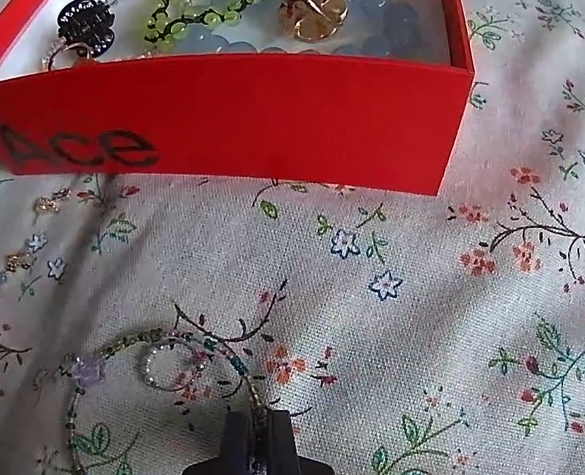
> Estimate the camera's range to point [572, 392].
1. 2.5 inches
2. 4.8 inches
2.
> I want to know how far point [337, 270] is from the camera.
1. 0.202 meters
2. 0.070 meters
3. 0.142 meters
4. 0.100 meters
3.
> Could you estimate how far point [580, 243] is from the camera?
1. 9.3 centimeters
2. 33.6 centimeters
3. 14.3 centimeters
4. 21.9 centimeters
3.
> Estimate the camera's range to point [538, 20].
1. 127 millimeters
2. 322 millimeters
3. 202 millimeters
3.
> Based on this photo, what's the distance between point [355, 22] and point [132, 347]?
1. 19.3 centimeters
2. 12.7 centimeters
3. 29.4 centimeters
2.
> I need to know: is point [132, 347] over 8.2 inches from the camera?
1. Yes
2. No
2.
